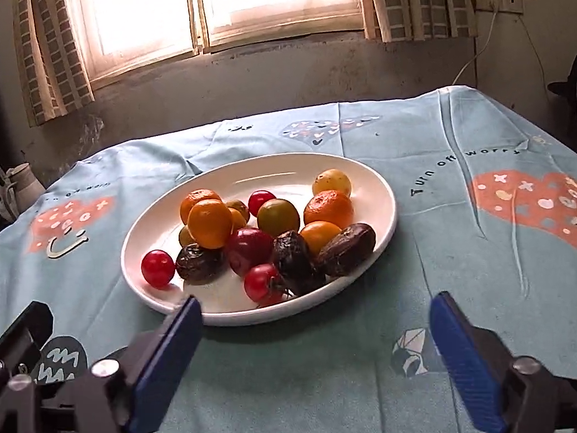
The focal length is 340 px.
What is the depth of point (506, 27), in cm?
94.0
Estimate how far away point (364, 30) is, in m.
0.916
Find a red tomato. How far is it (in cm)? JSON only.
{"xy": [157, 266], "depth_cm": 25.4}
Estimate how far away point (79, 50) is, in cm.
89.6
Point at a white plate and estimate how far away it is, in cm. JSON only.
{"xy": [287, 174], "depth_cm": 39.7}
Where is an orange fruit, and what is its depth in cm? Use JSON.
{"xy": [330, 206], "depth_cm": 28.2}
